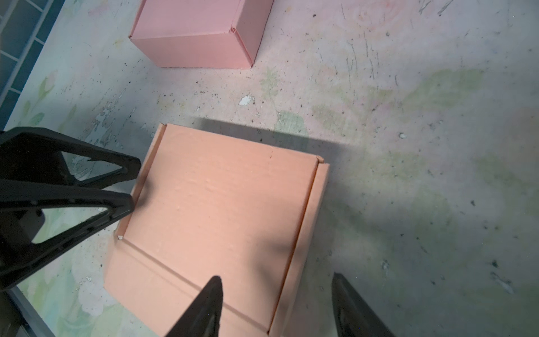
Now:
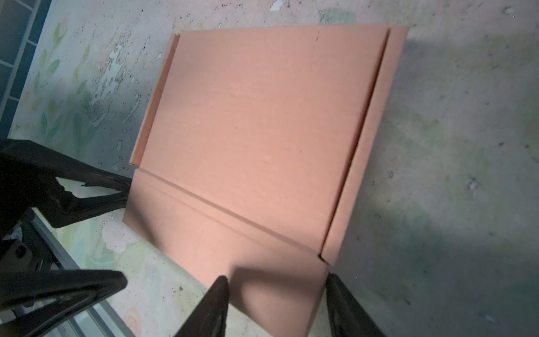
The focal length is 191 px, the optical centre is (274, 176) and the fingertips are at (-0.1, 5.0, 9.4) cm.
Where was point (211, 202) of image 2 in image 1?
[186, 279]
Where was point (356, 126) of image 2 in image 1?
[295, 231]
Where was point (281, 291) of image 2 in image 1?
out of view
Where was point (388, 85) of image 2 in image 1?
[316, 204]
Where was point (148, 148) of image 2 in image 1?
[132, 222]
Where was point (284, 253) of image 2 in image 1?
[243, 329]
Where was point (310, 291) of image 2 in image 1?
out of view
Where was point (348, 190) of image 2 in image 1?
[288, 281]
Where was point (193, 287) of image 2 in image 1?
out of view
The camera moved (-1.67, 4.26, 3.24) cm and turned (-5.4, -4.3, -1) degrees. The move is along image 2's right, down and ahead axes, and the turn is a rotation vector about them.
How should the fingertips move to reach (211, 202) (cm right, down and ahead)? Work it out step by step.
Same point in image 1: (186, 279)
Lens distortion: small, but non-square pixels can throw off triangulation
Estimated depth ≈ 11.0 cm
Right of the camera = (x - centre x) * depth / focal length = (211 - 274) * 11.0 / 191 = -3.6 cm
Down from the camera = (y - centre y) * depth / focal length = (202 - 176) * 11.0 / 191 = 1.5 cm
From the fingertips = (right, down, depth) - fingertips = (-3.6, 1.5, 11.0) - (-0.1, 5.0, 9.4) = (-3.5, -3.5, 1.6) cm
Would the fingertips close on that exact spot? no
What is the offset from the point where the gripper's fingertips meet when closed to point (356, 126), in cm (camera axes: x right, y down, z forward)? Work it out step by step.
Same point in image 1: (295, 231)
Lens distortion: small, but non-square pixels can throw off triangulation
Estimated depth ≈ 8.3 cm
Right of the camera ≈ 3.6 cm
Down from the camera ≈ -2.0 cm
From the fingertips = (right, down, depth) - fingertips = (3.6, -2.0, 8.3) - (-0.1, 5.0, 9.4) = (3.7, -7.0, -1.1) cm
Would the fingertips close on that exact spot? no
